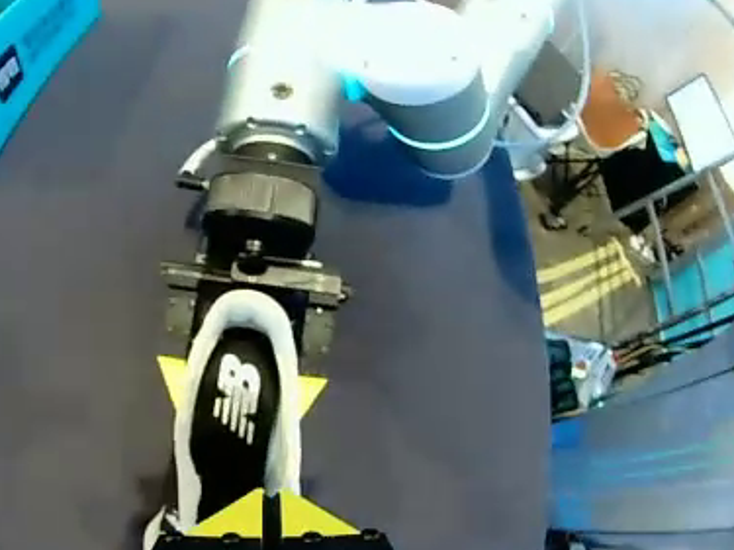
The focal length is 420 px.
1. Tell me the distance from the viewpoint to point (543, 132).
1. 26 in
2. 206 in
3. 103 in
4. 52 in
4. 52 in
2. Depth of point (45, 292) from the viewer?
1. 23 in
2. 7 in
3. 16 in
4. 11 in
4. 11 in
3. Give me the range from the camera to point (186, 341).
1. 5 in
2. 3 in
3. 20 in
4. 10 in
4. 10 in
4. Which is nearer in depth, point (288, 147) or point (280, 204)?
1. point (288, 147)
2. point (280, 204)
2. point (280, 204)
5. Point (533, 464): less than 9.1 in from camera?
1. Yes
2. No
2. No
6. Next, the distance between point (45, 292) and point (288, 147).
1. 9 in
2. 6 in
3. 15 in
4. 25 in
1. 9 in
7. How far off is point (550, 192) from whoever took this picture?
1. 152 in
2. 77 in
2. 77 in
